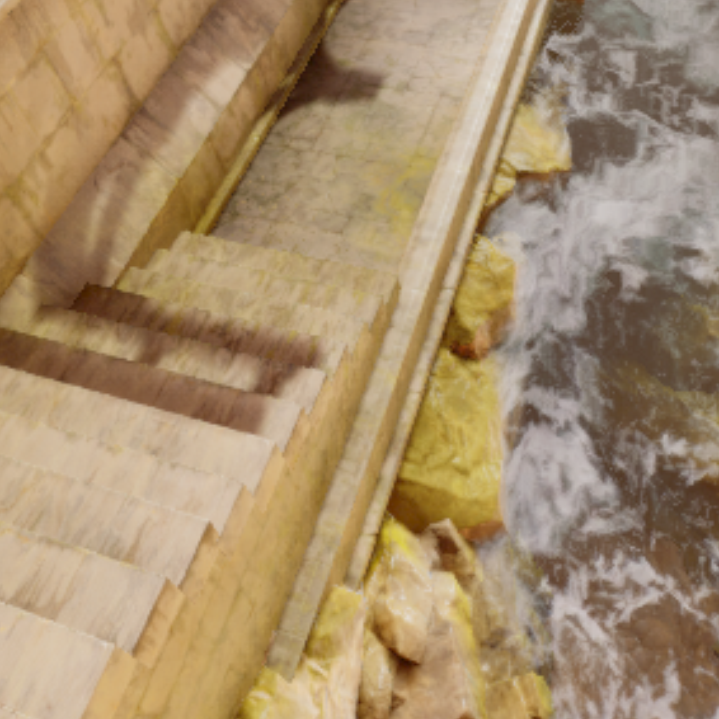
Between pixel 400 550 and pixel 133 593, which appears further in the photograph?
pixel 400 550

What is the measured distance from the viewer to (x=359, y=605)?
6.74 meters

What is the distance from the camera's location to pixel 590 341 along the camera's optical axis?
31.8ft

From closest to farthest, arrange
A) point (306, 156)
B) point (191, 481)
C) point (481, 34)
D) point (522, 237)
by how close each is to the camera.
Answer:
point (191, 481) → point (306, 156) → point (481, 34) → point (522, 237)

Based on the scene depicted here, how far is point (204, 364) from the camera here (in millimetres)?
6183

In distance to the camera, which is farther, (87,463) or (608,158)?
(608,158)

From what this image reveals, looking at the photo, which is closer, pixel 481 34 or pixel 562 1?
pixel 481 34

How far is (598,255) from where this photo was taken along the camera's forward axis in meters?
10.3

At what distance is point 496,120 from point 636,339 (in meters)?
3.07

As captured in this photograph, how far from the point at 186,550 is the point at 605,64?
1031cm

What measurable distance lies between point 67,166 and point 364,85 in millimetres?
3695

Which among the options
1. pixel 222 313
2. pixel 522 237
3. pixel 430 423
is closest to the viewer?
pixel 222 313

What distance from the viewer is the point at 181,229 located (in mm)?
7892

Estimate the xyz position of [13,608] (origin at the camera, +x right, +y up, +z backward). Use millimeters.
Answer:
(-1619, -1110, -4256)

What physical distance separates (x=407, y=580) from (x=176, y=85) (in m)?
5.00

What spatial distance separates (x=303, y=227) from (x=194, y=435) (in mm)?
3191

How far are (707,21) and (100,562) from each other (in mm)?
12099

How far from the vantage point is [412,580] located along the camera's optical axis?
7.34 meters

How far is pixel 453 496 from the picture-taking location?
7.71 meters

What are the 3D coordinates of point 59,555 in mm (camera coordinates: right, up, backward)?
(-1528, -941, -4561)

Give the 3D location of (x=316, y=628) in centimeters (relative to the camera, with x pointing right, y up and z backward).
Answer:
(-29, -186, -646)

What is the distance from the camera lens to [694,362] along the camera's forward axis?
8675 mm

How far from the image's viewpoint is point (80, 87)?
6580 millimetres
